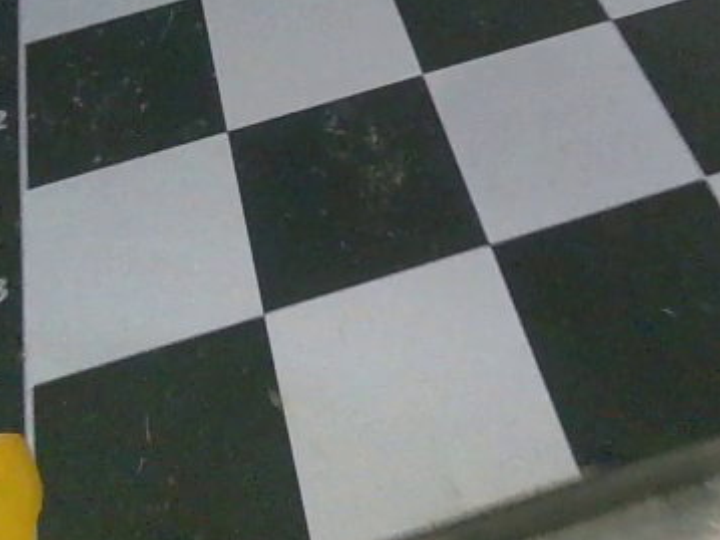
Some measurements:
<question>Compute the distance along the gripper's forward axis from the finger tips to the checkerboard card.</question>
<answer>Still 2.6 inches.</answer>
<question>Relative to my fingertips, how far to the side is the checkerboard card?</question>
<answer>0.7 inches right.</answer>
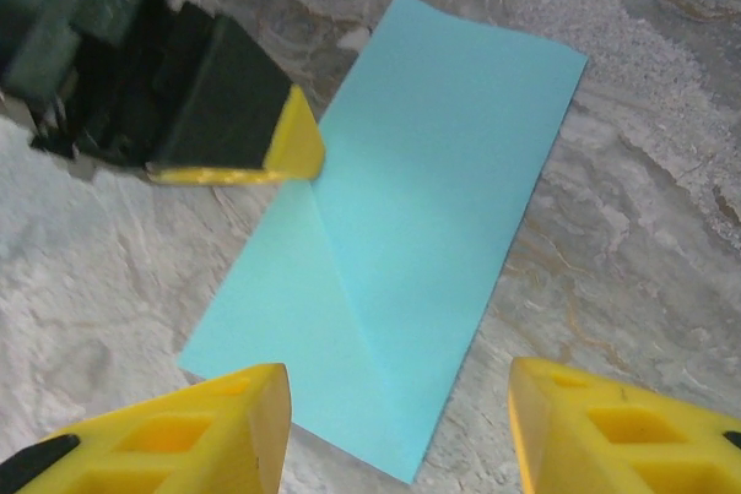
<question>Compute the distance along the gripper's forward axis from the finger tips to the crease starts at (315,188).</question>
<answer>Still 5.3 inches.</answer>
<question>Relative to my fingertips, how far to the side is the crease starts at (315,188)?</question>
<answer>1.4 inches left.</answer>
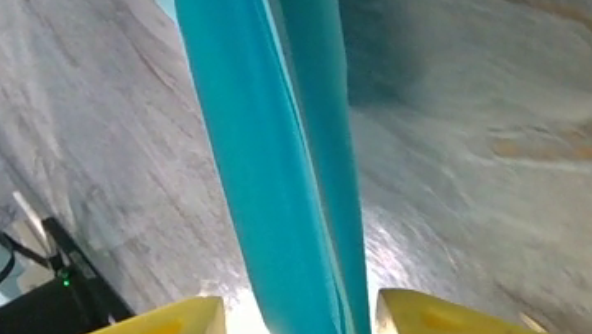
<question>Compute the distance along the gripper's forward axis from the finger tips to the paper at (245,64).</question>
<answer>Still 0.6 inches.</answer>
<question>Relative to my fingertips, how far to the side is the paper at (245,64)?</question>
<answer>0.3 inches left.</answer>
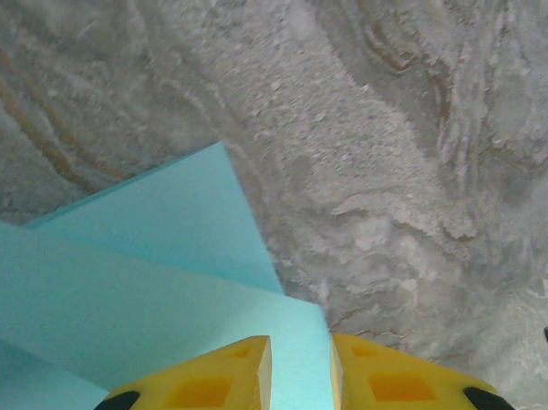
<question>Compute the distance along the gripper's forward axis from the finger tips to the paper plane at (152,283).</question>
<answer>Still 0.6 inches.</answer>
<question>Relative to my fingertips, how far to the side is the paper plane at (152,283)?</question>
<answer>1.7 inches left.</answer>
